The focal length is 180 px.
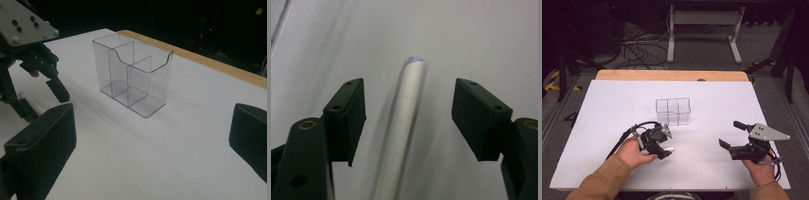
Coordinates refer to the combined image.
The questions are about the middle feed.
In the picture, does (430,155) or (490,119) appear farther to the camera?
(430,155)

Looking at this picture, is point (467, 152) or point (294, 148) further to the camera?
point (467, 152)

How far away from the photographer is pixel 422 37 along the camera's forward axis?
0.133m

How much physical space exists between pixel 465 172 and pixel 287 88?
13.9 centimetres

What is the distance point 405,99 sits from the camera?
0.382 ft

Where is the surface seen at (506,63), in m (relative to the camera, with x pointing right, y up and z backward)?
(0.074, 0.027, -0.134)

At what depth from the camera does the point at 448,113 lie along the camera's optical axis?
128 millimetres

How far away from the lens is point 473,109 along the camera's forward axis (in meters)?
0.083

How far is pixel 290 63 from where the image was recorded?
0.128 meters

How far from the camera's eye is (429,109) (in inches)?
5.05

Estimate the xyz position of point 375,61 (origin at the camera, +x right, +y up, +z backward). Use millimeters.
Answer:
(-21, 28, -130)

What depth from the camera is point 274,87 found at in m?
0.126

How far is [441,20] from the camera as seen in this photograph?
135mm

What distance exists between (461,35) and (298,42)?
0.121m

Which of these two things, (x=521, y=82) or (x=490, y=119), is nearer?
(x=490, y=119)

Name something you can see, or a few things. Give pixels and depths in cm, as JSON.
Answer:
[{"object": "pen", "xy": [404, 121], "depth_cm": 11.6}]

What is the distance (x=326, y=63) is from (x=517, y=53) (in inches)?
5.50

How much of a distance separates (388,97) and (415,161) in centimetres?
4.8
